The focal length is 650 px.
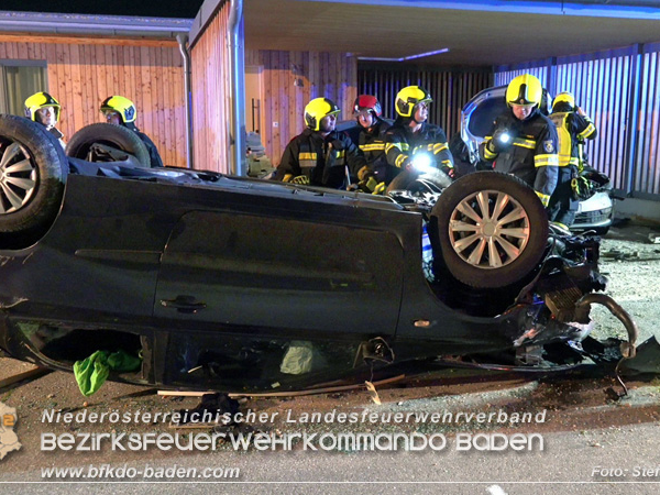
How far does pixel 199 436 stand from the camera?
3.34 meters

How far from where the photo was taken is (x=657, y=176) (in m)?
11.2

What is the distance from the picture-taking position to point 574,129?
7120mm

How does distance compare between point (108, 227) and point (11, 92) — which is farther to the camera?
point (11, 92)

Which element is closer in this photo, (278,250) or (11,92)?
(278,250)

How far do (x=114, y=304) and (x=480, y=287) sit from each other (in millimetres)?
1847

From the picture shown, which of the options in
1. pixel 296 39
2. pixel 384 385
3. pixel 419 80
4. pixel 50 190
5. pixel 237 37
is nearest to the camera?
pixel 50 190

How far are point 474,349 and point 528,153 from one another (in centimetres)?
238

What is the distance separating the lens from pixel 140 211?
3.07 m

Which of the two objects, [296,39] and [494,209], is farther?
[296,39]

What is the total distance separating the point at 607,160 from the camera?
41.1 feet

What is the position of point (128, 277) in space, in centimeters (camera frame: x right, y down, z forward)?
(-95, 14, 308)

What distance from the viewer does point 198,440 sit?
3.30 m

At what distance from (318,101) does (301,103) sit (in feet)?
20.5

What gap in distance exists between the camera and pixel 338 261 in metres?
3.23

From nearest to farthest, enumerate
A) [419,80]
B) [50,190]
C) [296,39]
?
[50,190] < [296,39] < [419,80]

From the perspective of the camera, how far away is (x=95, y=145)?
15.2 feet

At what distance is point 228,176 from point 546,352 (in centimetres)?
231

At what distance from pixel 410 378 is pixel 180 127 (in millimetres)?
9227

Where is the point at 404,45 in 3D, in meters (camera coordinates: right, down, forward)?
(1.28, -3.49, 11.21)

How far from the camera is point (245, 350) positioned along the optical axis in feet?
10.8

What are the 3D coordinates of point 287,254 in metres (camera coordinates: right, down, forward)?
(-0.21, 0.04, 3.18)

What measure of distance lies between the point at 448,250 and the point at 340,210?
2.05 ft
